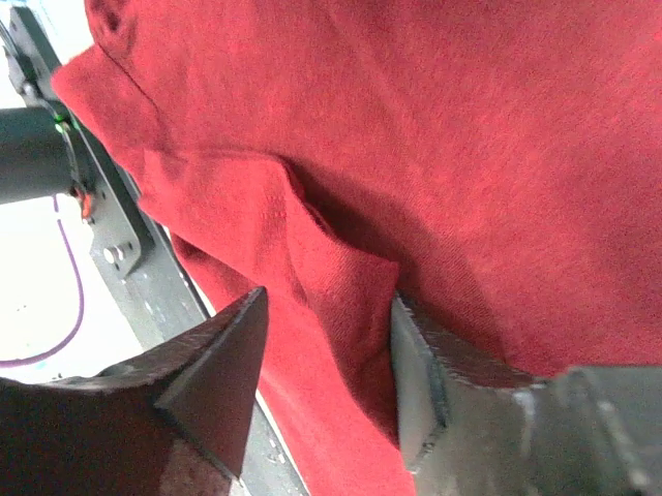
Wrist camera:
please estimate depth for the spot at pixel [322, 310]
Answer: ~0.130 metres.
Please tell me whether the spot at pixel [375, 209] or the spot at pixel [234, 433] is farther from the camera.
Answer: The spot at pixel [375, 209].
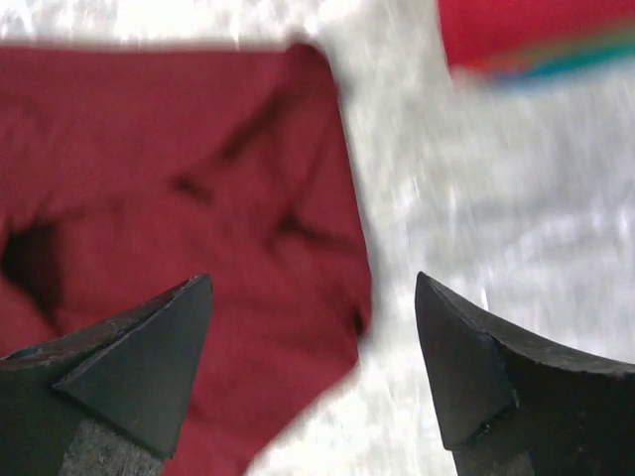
please estimate depth for the spot at pixel [603, 251]
Answer: ~0.223 metres.
